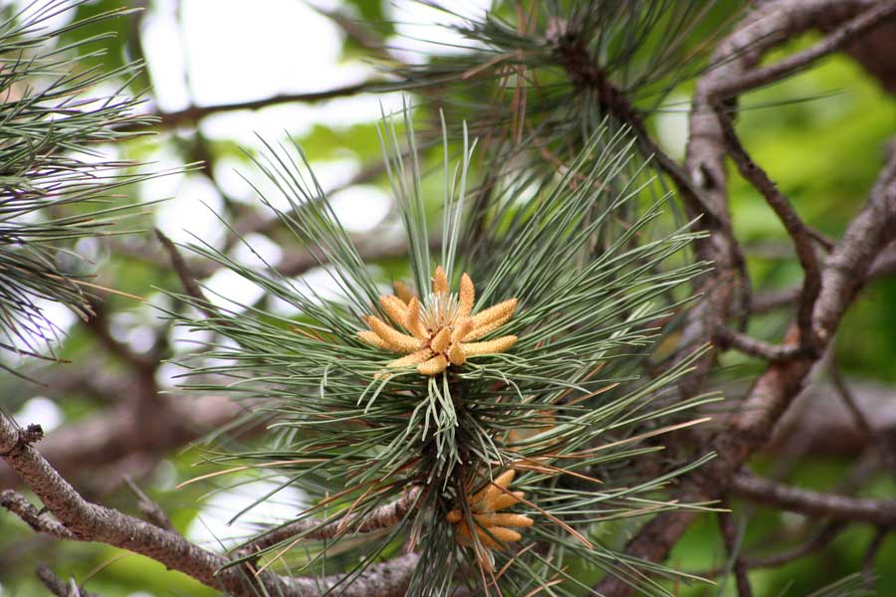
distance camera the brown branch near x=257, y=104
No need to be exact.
Looks like 683 mm.
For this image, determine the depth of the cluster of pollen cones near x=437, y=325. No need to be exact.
Estimated at 471 mm.
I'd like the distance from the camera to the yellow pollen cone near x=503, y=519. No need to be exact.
Estimated at 470 mm.
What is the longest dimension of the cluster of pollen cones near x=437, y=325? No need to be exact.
It measures roughly 51 mm.
